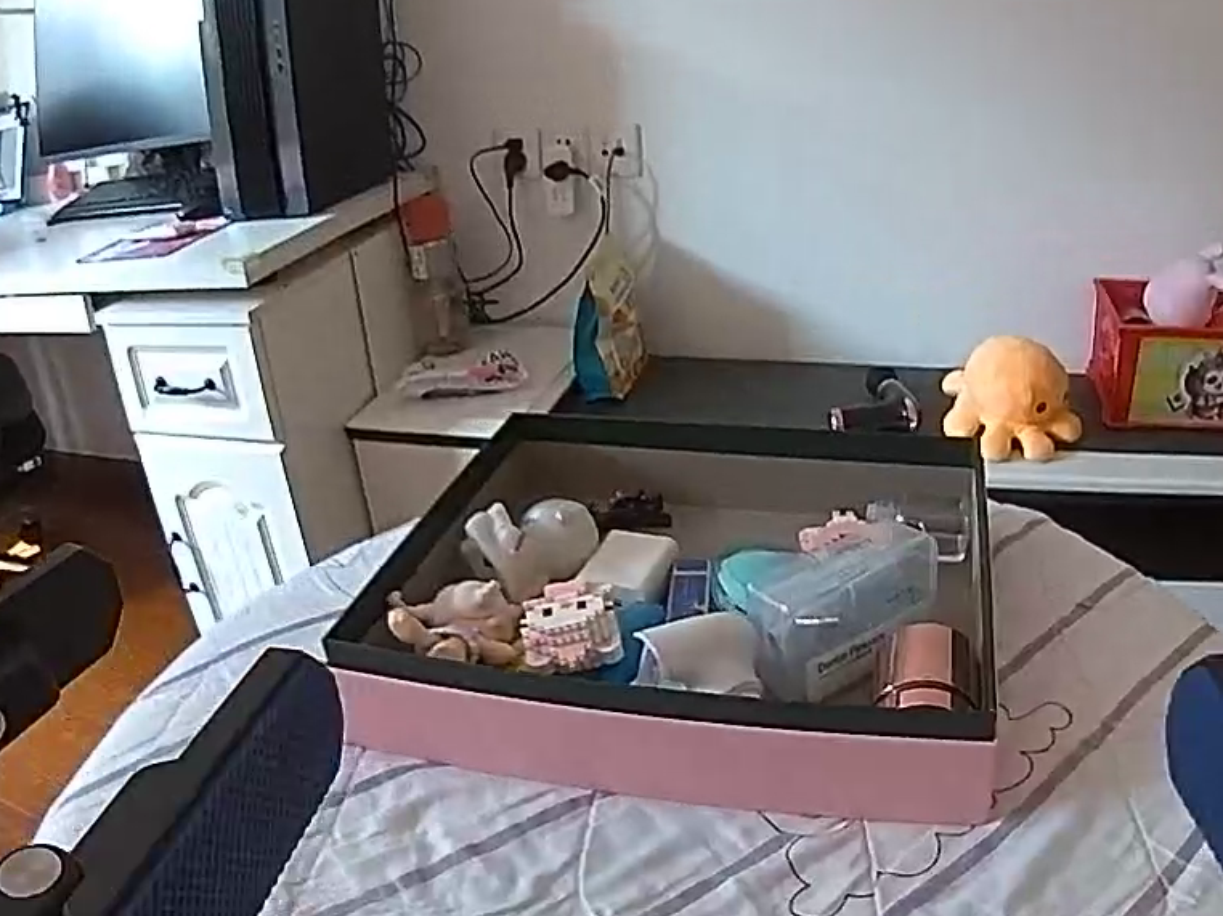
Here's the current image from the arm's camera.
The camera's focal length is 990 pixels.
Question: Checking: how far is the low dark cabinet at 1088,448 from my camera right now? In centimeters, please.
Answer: Its depth is about 129.6 centimeters.

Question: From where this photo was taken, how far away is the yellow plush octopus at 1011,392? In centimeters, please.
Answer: Somewhere near 127.9 centimeters.

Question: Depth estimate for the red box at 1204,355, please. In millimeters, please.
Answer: 1300 millimeters from the camera.

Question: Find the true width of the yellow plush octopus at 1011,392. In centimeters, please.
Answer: My estimate is 17.0 centimeters.

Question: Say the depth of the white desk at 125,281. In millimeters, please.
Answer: I'd say 1151 millimeters.

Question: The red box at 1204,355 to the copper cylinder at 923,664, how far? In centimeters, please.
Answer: ~109.7 centimeters

